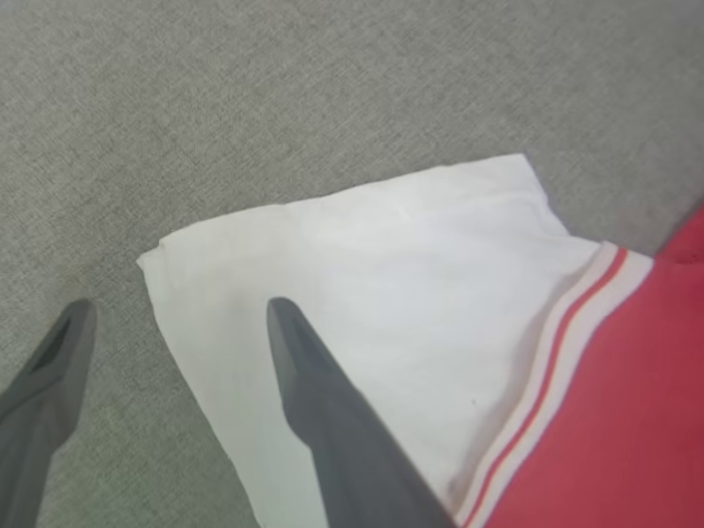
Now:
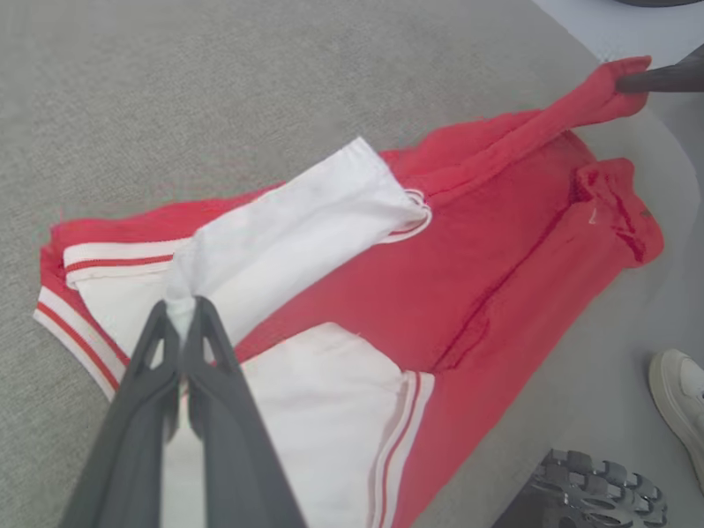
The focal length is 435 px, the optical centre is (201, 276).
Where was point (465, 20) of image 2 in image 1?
out of view
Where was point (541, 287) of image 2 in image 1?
out of view
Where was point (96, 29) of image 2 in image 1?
[297, 150]
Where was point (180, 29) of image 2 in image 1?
[449, 104]
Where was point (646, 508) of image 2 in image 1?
out of view
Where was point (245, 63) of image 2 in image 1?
[586, 169]
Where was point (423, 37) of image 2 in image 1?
out of view
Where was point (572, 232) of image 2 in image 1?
out of view
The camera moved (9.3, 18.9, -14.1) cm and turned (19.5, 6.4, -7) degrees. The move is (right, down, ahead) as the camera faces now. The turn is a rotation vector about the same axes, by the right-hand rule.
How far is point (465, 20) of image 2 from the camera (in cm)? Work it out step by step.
In image 1: out of view, so can't triangulate
Depth by eye ≈ 40.4 cm
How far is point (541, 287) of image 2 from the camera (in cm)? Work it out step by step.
In image 1: out of view, so can't triangulate
Depth by eye ≈ 27.3 cm
